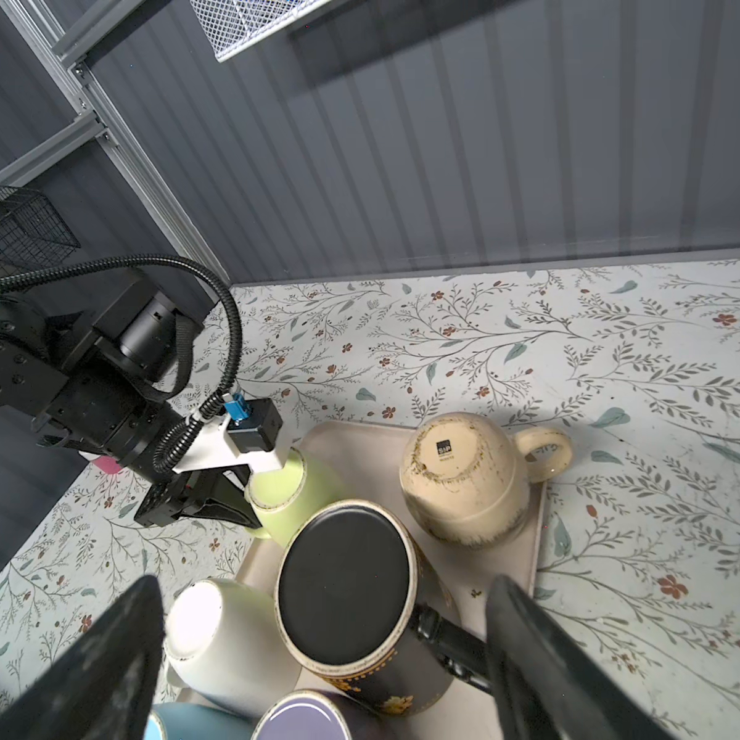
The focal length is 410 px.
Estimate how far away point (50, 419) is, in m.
0.294
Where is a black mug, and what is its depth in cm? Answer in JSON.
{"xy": [368, 618], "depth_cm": 24.2}
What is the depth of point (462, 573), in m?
0.338
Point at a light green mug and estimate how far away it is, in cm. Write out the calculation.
Pixel: (286, 494)
Endpoints: (259, 519), (326, 464)
Apparent span = √((326 - 259)² + (519 - 464)²) = 87 px
Physical span ≈ 7.0 cm
Distance = focal length · physical span / apparent span = 410 · 7.0 / 87 = 33.0 cm
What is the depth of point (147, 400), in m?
0.328
